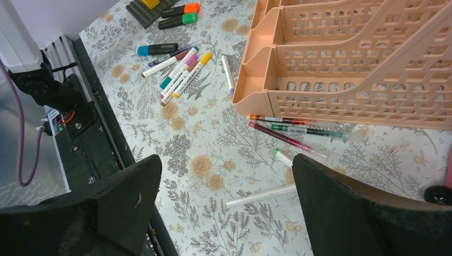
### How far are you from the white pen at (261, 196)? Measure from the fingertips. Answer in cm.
23.4

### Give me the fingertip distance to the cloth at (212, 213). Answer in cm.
26.0

